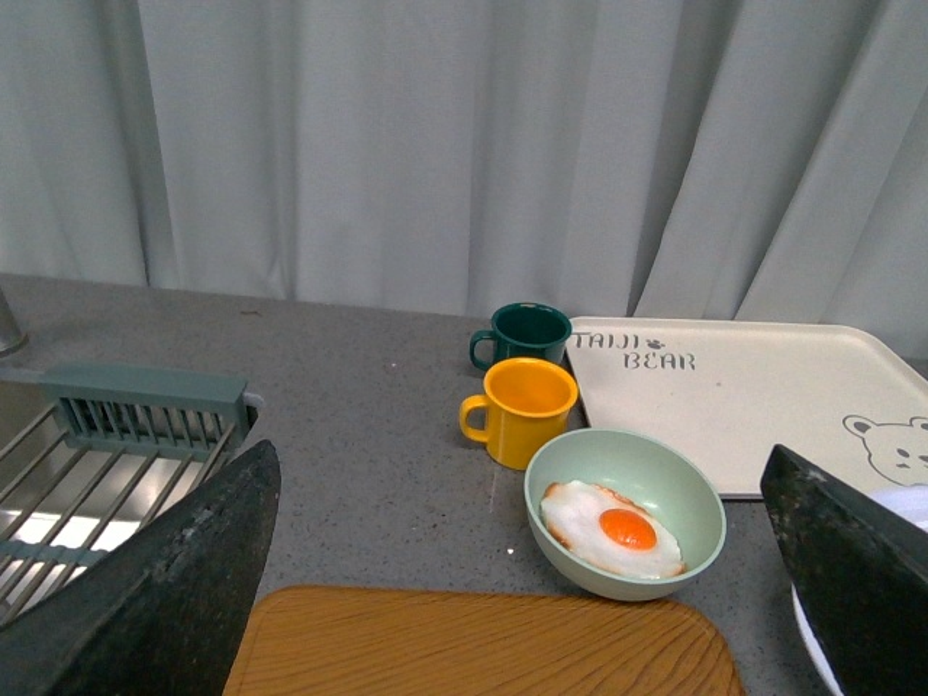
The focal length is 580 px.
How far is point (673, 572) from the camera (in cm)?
38.0
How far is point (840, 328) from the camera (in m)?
0.682
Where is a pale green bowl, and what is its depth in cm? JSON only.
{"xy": [627, 463], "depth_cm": 44.4}
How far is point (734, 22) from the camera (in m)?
0.504
